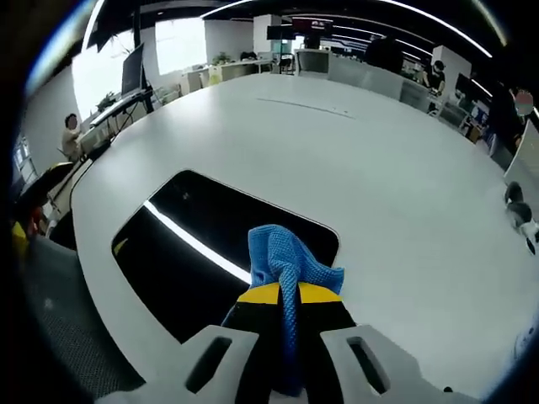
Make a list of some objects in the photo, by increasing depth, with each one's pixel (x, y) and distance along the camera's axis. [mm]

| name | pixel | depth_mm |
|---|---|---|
| black glossy tablet | [184, 252] | 144 |
| green potted plant | [222, 58] | 3057 |

